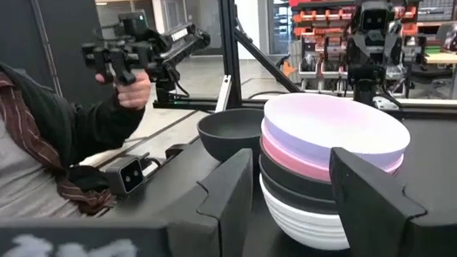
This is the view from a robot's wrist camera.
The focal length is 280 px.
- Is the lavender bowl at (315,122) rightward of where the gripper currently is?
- Yes
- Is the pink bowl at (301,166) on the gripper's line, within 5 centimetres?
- No
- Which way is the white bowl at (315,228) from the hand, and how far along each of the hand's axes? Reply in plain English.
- The white bowl at (315,228) is 3.7 centimetres right, 13.2 centimetres down and 10.5 centimetres forward.
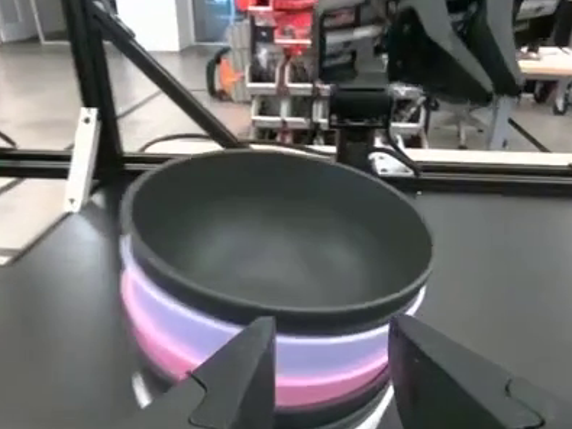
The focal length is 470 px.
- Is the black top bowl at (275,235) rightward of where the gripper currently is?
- No
